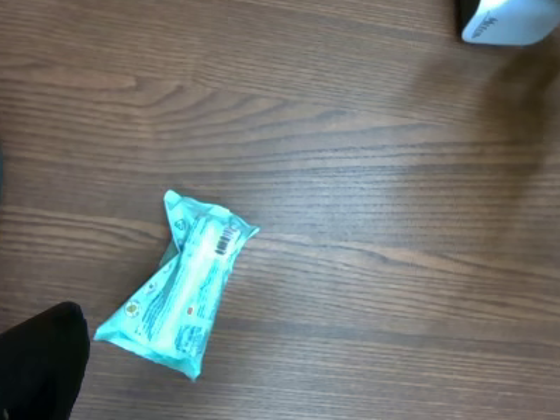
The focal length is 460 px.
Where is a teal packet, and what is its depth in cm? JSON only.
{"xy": [159, 326], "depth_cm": 33.4}
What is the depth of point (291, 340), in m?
0.38
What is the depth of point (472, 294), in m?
0.41
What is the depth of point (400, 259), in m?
0.41
